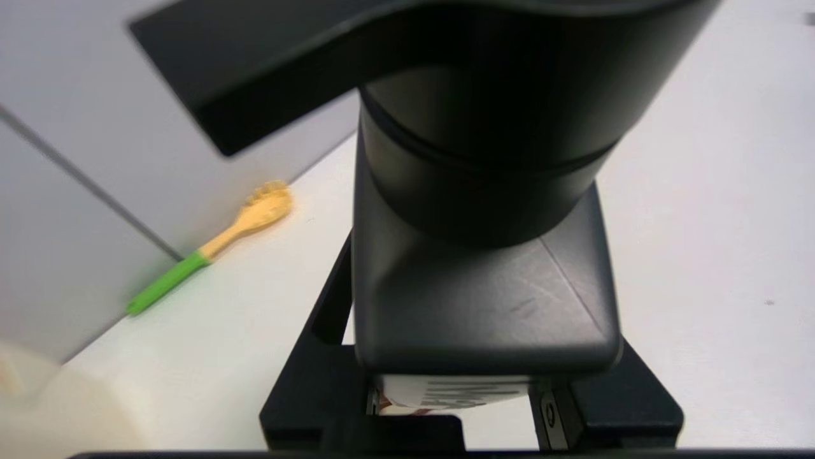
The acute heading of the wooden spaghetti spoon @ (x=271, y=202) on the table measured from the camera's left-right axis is 47°.
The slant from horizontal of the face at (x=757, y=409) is 0°.
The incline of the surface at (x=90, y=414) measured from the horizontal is 88°.
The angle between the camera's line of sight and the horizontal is 53°.
